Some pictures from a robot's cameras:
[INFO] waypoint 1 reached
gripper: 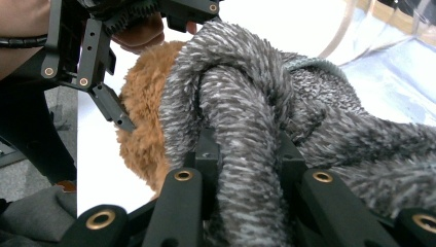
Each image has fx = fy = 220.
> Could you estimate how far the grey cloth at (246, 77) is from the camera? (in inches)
approximately 3.4 inches
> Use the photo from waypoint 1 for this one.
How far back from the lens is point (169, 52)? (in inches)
approximately 6.2 inches
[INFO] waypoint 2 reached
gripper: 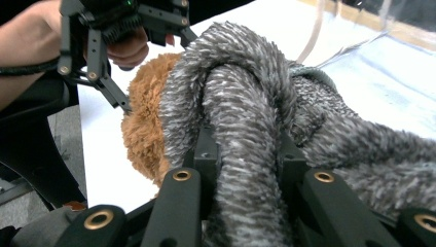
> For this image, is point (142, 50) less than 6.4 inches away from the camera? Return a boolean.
false
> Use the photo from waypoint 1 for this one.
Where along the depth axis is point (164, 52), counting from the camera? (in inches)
approximately 6.2 inches
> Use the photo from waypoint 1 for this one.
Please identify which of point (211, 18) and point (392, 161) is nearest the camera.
point (392, 161)
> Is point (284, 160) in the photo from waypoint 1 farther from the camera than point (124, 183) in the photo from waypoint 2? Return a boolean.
false
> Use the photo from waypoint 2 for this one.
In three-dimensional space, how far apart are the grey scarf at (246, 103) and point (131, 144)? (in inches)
approximately 4.6 inches
